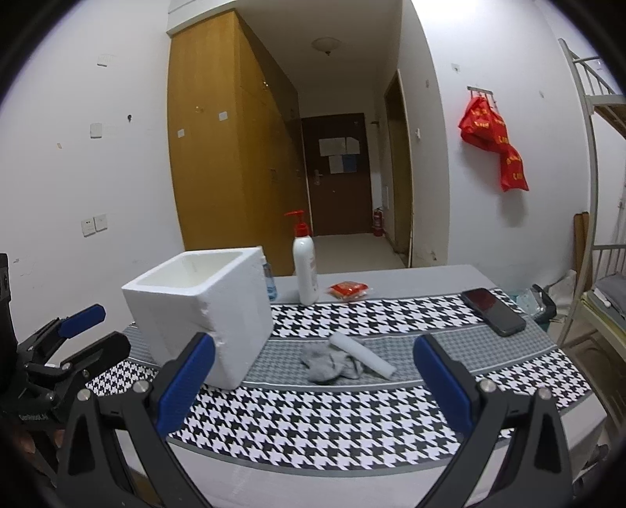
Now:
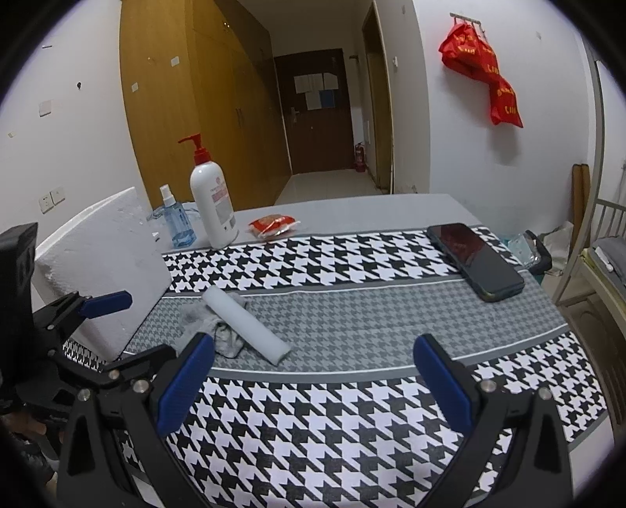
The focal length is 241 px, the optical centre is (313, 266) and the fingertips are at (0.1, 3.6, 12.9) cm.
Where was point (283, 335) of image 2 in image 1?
[388, 362]
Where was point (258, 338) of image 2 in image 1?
[376, 364]
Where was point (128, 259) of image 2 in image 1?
[254, 306]
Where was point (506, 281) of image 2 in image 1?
[513, 323]
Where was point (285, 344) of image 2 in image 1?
[393, 367]
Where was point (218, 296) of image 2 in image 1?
[343, 339]
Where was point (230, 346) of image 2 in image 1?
[355, 371]
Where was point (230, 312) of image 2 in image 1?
[354, 349]
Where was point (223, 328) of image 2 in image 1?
[349, 359]
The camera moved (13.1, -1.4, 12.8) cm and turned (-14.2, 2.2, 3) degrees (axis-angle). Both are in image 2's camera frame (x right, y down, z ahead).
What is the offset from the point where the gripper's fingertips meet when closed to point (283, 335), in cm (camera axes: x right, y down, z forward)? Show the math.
Match in image 1: (388, 362)
Lens distortion: too large to triangulate
Estimated depth ≈ 22.7 cm
Right of the camera ≈ -2.9 cm
Down from the camera ≈ 6.8 cm
From the fingertips = (right, down, depth) - fingertips = (-2.9, 6.8, 22.7) - (0.1, 3.6, 12.9) = (-3.0, 3.2, 9.8) cm
Is that point where the fingertips would close? no
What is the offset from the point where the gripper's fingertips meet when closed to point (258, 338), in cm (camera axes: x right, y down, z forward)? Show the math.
Match in image 1: (376, 364)
Lens distortion: too large to triangulate
Estimated depth ≈ 20.7 cm
Right of the camera ≈ -5.0 cm
Down from the camera ≈ 6.5 cm
From the fingertips = (right, down, depth) - fingertips = (-5.0, 6.5, 20.7) - (0.1, 3.6, 12.9) = (-5.1, 2.9, 7.8) cm
Is that point where the fingertips would close? no
